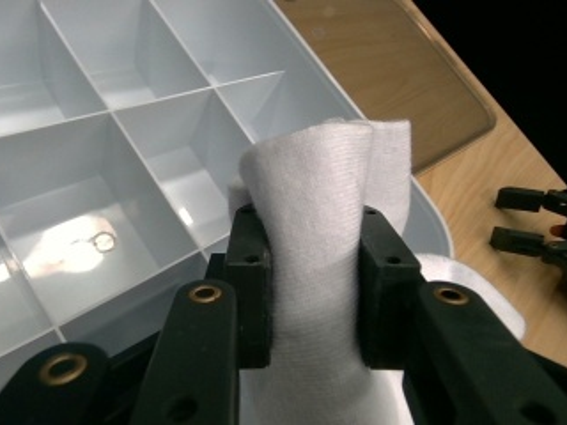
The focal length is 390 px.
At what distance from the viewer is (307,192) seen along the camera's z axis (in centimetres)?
8.3

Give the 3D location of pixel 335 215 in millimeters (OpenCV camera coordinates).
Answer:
(11, 1, 84)

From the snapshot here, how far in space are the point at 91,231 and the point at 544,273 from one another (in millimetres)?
459

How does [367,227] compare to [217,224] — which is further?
[217,224]

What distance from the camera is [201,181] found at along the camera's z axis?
0.965 feet

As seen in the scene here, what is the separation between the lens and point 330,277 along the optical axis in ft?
0.28

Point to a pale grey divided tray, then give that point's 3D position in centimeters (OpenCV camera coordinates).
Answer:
(25, 87), at (-18.5, -9.0, 26.6)

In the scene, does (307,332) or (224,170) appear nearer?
(307,332)

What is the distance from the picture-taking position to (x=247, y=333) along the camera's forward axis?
0.08m

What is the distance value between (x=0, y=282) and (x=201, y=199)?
135 millimetres

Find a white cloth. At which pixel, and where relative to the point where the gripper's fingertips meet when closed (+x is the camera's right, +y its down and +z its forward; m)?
(326, 220), offset (0.004, -0.006, -0.030)

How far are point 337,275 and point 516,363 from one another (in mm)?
37

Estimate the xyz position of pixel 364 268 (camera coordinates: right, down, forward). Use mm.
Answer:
(18, 12, 85)

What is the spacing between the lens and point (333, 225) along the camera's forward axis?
0.277 feet

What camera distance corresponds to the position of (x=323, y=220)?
0.275ft

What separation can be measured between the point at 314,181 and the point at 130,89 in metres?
0.28

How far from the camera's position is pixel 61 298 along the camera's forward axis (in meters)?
0.22

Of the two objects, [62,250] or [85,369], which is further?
[62,250]

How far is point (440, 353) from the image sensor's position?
61 mm
